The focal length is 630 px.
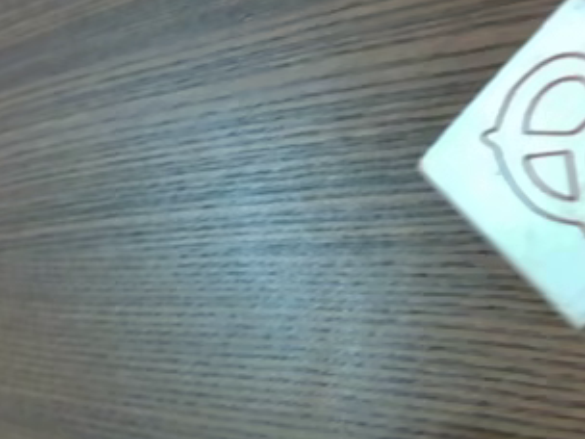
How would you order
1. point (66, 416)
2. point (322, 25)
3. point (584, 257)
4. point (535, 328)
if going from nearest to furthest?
point (584, 257), point (535, 328), point (322, 25), point (66, 416)

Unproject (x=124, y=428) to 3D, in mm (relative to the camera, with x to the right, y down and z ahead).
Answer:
(-42, 52, 151)

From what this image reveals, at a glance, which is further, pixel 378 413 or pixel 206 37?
pixel 206 37

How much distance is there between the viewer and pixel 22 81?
18.9cm

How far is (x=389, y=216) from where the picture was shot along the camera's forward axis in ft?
0.396

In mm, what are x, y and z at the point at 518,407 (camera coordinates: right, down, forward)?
(38, 32, 104)

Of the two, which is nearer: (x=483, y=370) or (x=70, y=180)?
(x=483, y=370)

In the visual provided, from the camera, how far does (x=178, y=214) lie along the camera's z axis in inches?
5.88

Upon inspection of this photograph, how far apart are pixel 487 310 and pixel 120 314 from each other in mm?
91

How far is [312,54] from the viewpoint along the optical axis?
0.441 feet

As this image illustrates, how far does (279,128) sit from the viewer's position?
137mm

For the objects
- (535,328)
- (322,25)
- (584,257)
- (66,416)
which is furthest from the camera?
(66,416)

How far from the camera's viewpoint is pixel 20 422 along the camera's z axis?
17.3cm

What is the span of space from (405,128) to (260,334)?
0.171 ft

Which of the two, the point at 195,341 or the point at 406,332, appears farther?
the point at 195,341

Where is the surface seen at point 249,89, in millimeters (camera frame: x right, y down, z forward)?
(-10, -29, 143)

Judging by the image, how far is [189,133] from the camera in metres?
0.150

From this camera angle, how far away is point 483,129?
8.1 centimetres

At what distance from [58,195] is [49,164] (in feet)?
0.034

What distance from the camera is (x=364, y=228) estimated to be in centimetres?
12.3

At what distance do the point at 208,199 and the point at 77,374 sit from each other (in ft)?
0.200

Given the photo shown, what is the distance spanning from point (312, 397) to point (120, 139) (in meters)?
0.084

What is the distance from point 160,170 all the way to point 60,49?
0.056m
